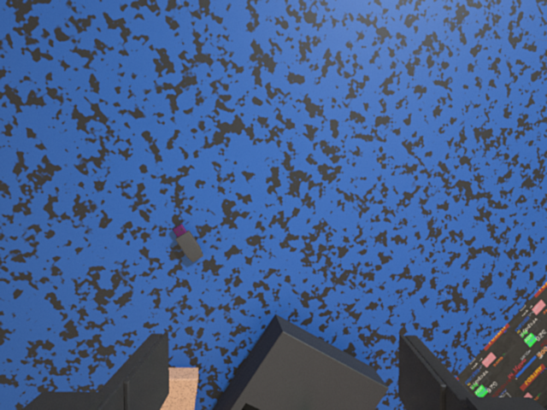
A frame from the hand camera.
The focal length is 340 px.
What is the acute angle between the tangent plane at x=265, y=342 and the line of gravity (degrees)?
about 0°
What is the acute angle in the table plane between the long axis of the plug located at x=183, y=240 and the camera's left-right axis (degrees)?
about 61°
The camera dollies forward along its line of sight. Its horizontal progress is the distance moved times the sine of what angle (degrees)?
about 14°
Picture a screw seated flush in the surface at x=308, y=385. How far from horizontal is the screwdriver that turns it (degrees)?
about 90°
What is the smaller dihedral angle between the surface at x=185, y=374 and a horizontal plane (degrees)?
about 89°
